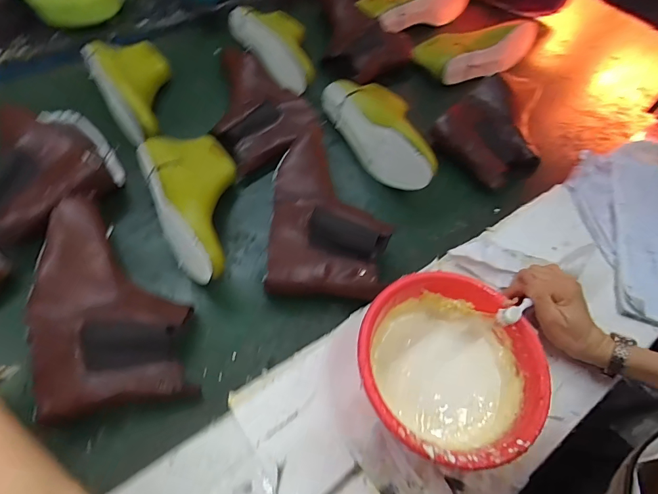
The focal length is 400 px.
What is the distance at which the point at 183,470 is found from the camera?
384 mm

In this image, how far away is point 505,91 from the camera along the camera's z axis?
72.6 centimetres

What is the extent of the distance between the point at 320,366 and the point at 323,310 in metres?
0.087

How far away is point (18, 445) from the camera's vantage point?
0.276 m

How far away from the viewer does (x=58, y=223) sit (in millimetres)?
507

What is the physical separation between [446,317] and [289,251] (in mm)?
210

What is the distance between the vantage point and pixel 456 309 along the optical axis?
458 mm

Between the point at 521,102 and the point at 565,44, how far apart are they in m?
0.378

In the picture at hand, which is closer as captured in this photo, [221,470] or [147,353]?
[221,470]

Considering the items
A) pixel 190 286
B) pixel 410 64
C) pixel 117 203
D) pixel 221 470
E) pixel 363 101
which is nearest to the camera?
pixel 221 470

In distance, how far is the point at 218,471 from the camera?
38.7 cm

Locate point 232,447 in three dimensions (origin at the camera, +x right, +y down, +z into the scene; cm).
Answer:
(-9.8, 20.2, 39.9)

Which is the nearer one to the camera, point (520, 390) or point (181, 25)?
point (520, 390)

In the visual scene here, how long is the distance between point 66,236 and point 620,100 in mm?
1055

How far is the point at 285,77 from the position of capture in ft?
2.377

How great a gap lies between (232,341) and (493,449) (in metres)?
0.310

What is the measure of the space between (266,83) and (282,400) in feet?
1.784

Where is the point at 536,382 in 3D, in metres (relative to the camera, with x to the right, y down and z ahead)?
(0.210, 0.137, 0.400)

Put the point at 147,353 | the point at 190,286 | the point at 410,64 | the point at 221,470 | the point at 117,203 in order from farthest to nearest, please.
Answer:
1. the point at 410,64
2. the point at 117,203
3. the point at 190,286
4. the point at 147,353
5. the point at 221,470

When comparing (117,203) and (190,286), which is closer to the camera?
(190,286)

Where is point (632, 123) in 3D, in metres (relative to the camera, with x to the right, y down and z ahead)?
(0.611, -0.248, 0.794)

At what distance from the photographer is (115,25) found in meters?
0.790

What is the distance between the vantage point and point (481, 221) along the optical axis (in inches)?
24.73
